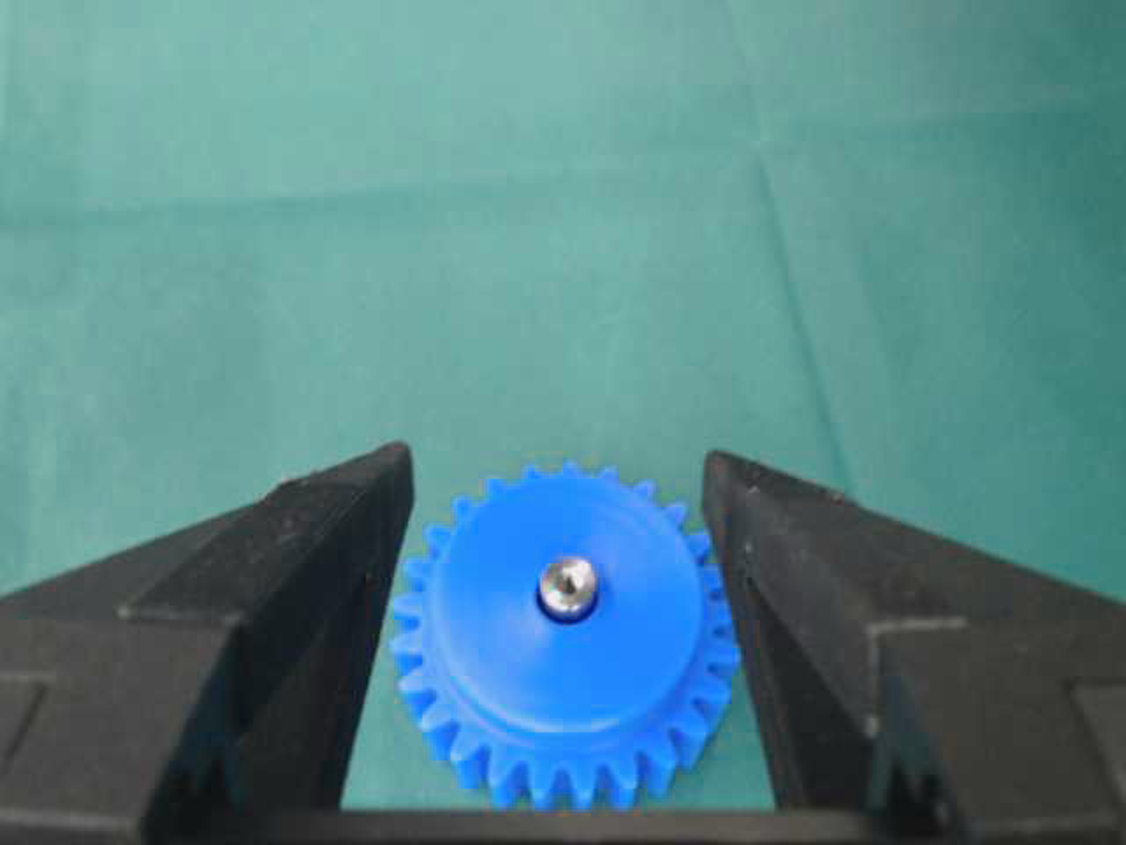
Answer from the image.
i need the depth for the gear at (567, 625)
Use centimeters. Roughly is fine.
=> Around 25 cm
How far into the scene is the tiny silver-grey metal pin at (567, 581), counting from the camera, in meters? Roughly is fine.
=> Around 0.25 m
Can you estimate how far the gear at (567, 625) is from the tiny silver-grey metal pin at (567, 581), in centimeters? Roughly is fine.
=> Around 1 cm
